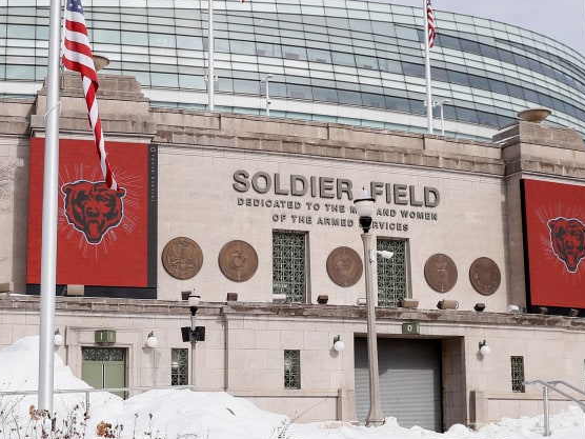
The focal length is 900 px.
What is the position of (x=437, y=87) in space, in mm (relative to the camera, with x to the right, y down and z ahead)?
(9691, -8884, 63276)

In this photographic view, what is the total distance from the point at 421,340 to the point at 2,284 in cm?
1451

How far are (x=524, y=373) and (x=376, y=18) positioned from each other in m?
41.5

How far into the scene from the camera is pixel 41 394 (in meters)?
12.0

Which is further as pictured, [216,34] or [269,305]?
[216,34]

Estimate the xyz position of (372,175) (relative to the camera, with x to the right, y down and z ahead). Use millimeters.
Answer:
(2939, -1622, 34103)

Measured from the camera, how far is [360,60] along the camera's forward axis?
208 feet

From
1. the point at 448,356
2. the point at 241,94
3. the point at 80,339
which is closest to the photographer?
the point at 80,339

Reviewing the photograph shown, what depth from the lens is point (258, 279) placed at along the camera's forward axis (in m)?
31.5

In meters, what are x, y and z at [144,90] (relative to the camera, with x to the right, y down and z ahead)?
(-9.15, -8.01, 55.34)

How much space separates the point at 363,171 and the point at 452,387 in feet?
28.1

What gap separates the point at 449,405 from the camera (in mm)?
31170

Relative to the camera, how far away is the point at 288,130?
33.7 m

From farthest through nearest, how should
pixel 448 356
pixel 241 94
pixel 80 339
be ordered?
1. pixel 241 94
2. pixel 448 356
3. pixel 80 339

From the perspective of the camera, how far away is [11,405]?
52.2 feet

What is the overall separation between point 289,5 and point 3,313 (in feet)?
145

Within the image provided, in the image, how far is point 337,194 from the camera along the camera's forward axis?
3336cm

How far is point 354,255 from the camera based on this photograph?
33.2 metres

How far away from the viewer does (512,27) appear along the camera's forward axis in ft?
244

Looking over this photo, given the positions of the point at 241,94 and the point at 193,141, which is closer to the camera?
the point at 193,141

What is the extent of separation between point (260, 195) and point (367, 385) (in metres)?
7.68

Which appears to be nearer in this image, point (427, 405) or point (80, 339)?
point (80, 339)

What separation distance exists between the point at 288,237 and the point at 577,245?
11817 millimetres
